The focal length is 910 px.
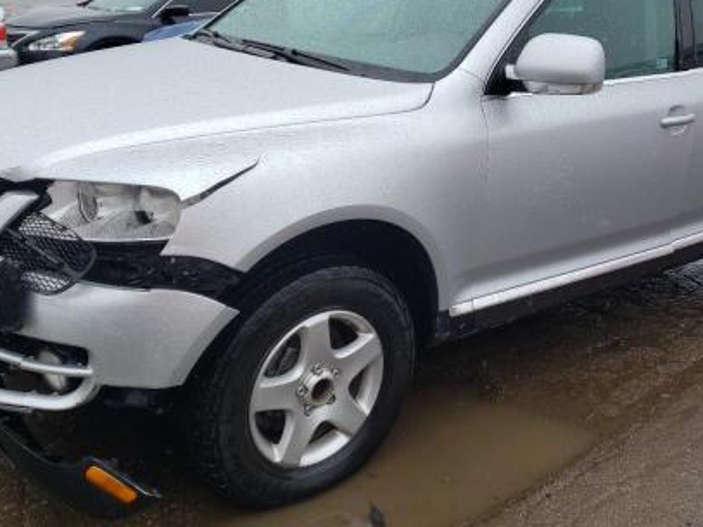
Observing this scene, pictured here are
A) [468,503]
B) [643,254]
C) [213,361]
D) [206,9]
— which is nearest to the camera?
[213,361]

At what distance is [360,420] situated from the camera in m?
2.91

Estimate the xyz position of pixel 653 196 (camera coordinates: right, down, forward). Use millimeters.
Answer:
(1215, -270, 3609)

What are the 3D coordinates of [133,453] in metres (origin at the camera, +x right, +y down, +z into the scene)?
(-0.73, 0.64, 3.11)

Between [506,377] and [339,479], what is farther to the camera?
[506,377]

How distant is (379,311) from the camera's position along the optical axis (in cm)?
278

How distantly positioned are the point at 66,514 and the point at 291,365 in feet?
2.72

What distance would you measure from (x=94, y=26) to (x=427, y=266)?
7.21m

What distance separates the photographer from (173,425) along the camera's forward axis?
2549 mm

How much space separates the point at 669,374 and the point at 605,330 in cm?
49

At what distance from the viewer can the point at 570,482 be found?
3.05 meters

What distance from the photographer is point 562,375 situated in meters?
3.84

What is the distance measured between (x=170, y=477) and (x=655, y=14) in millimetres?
2576

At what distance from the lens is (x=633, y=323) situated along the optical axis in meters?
4.45

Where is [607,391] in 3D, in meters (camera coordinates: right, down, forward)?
(1.05, 0.52, 3.72)

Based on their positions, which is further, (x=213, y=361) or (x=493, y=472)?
(x=493, y=472)

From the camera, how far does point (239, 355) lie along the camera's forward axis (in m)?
2.47

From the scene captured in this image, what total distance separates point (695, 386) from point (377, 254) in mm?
1728

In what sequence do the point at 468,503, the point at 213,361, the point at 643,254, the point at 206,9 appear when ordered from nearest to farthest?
the point at 213,361
the point at 468,503
the point at 643,254
the point at 206,9

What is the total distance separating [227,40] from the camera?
3641 millimetres

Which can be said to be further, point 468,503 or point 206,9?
point 206,9

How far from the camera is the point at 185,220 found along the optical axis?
91.1 inches

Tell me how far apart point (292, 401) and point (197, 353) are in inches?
16.1
